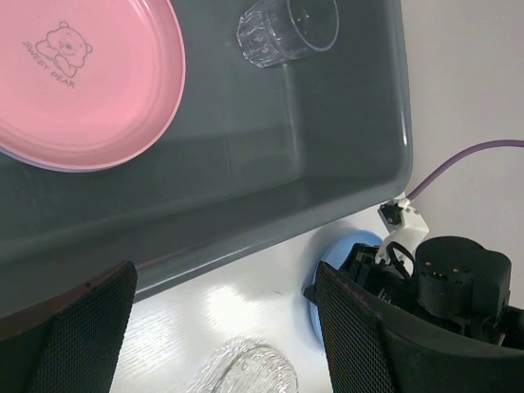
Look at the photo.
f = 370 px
Query: Is the cup near (286,28) left or right of the robot hand?
Result: right
Query: Estimate the left/right move needed to align the gripper with the pink plate near (65,80). In cm, please.
Result: left: 13.4 cm
Query: How far should the end effector advance along its axis to be level with the cup near (286,28) in cm?
Result: about 32.1 cm
